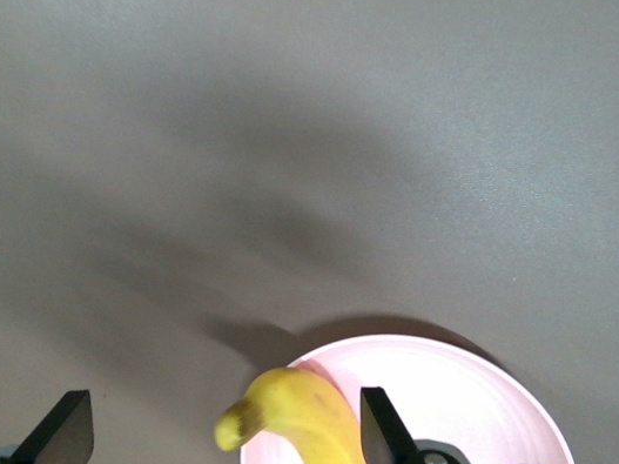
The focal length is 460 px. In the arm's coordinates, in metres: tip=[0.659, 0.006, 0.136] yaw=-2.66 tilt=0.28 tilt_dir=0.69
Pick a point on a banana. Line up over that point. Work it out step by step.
Banana: at (294, 404)
Where the gripper would land: (294, 287)
Gap right in the picture ≈ 0.010 m
Gap up in the picture ≈ -0.045 m
Picture right, in the arm's axes = (cos(yaw), sin(yaw)) = (cos(-2.66), sin(-2.66)) = (-0.886, -0.463)
Picture up, in the arm's axes = (-sin(yaw), cos(yaw)) = (0.463, -0.886)
Move = gap right × picture right + gap up × picture up = 0.010 × (-0.886, -0.463) + (-0.045) × (0.463, -0.886) = (-0.030, 0.035) m
New position = tip + move = (0.659, 0.006) + (-0.030, 0.035) = (0.629, 0.041) m
Length of the move = √((-0.030)² + 0.035²) = 0.046 m
Lined up before the move (within 0.02 m)? 0.046 ≥ 0.02, so no
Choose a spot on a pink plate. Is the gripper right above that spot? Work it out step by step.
Pink plate: at (453, 398)
Where the gripper would land: (294, 287)
Gap right in the picture ≈ 0.098 m
Gap up in the picture ≈ -0.059 m
Picture right, in the arm's axes = (cos(yaw), sin(yaw)) = (cos(-2.66), sin(-2.66)) = (-0.886, -0.463)
Picture up, in the arm's axes = (-sin(yaw), cos(yaw)) = (0.463, -0.886)
Move = gap right × picture right + gap up × picture up = 0.098 × (-0.886, -0.463) + (-0.059) × (0.463, -0.886) = (-0.114, 0.007) m
New position = tip + move = (0.659, 0.006) + (-0.114, 0.007) = (0.545, 0.013) m
Length of the move = √((-0.114)² + 0.007²) = 0.114 m
Lined up (within 0.02 m)? 0.114 ≥ 0.02, so no
